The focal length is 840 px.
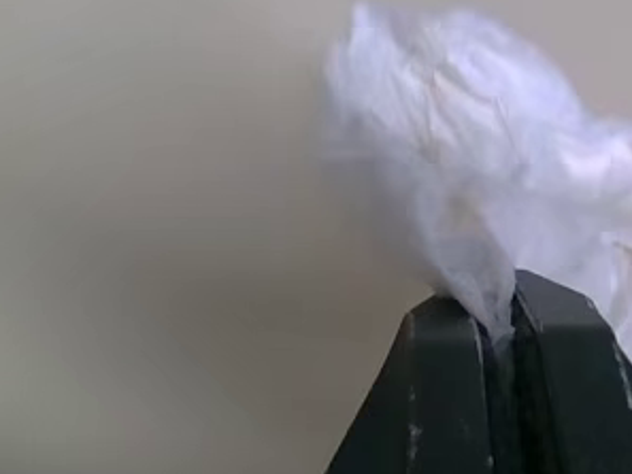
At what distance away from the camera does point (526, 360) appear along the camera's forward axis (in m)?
0.071

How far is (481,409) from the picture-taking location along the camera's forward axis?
0.066 m

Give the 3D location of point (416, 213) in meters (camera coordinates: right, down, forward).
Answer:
(0.011, -0.002, 0.091)

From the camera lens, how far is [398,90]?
0.329 feet

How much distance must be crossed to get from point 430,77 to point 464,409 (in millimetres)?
49

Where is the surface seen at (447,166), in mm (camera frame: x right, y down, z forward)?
(15, -8, 96)

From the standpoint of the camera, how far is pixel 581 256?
10.0 cm

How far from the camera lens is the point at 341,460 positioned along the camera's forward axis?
0.212 ft

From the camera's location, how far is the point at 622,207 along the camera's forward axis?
108 mm

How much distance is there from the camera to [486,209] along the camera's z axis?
0.092m

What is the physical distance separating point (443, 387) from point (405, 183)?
0.032 meters

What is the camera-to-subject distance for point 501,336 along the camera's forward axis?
3.04 inches

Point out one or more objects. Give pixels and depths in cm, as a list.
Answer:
- crumpled white paper wad (513, 181): 9.8 cm
